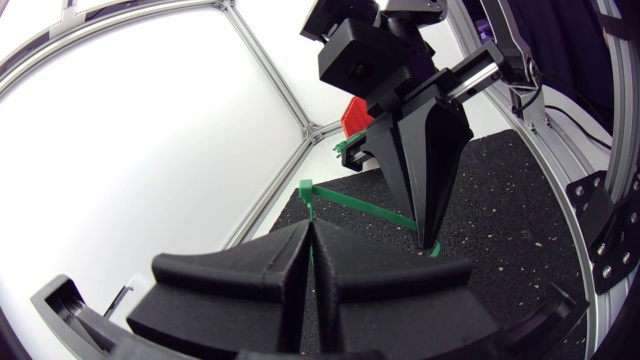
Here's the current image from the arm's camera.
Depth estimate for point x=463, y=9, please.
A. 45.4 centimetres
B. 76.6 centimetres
A. 45.4 centimetres

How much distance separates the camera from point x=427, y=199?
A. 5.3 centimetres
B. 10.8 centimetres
B. 10.8 centimetres

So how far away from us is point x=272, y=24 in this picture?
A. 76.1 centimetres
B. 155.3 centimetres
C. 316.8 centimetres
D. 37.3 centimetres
A. 76.1 centimetres

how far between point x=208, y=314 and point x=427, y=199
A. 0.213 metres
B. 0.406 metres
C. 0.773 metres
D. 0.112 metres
D. 0.112 metres

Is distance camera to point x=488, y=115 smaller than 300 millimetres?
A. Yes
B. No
B. No

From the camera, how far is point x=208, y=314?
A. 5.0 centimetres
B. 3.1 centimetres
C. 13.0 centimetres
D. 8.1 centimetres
B. 3.1 centimetres

